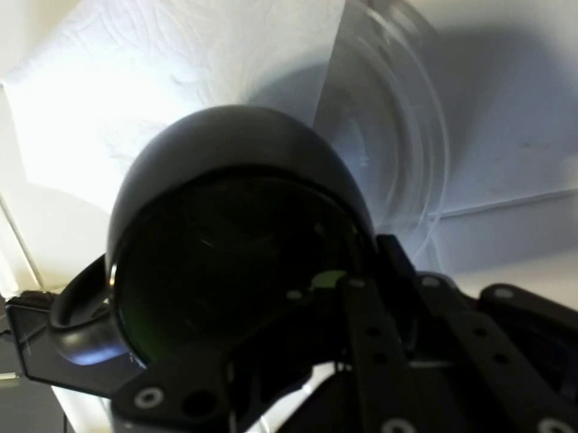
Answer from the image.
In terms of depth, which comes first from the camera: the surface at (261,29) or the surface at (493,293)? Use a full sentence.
Checking the surface at (261,29) against the surface at (493,293), the one with less depth is the surface at (493,293).
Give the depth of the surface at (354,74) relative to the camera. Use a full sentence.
The estimated depth of the surface at (354,74) from the camera is 22.4 cm.
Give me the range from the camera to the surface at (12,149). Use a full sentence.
The surface at (12,149) is at a depth of 32.1 cm.
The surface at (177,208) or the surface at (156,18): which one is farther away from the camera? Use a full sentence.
When the surface at (177,208) and the surface at (156,18) are compared by camera distance, the farther is the surface at (156,18).
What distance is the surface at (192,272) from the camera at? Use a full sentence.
From the viewpoint of this photo, the surface at (192,272) is 14.6 cm away.
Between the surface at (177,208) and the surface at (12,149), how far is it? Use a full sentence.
The surface at (12,149) and the surface at (177,208) are 25.4 cm apart.
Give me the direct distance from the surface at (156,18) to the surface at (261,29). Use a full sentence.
Taking depth into account, the surface at (156,18) and the surface at (261,29) are 5.1 cm apart.
